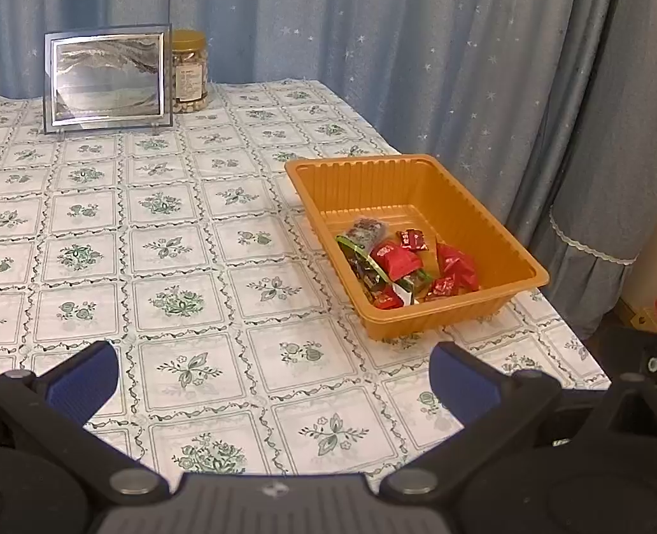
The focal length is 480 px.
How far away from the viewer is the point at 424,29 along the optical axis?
1036mm

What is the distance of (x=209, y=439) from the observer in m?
0.343

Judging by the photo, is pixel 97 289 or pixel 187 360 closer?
pixel 187 360

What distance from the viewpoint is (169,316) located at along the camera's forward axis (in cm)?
43.3

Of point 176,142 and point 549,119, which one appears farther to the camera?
point 549,119

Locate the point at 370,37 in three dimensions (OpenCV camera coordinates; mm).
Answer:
(114, -559, 1073)

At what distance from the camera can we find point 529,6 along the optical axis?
114.6 cm

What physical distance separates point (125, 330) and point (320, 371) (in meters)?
0.183

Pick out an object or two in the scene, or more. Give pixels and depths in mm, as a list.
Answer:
- yellow lid [188, 41]: 728 mm
- patterned tablecloth [97, 235]: 502 mm
- orange plastic tray [467, 202]: 554 mm

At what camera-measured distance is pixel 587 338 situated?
62.66 inches

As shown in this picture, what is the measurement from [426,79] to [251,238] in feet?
2.547

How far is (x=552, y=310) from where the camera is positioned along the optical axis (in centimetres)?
51.3

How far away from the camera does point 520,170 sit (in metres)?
1.460

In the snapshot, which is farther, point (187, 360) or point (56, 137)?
point (56, 137)

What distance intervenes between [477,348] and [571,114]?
3.848 feet

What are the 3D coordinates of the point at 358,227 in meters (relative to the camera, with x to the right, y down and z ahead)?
(0.034, -0.045, 0.549)

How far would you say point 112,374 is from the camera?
0.399 feet

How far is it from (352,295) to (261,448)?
14.7 cm
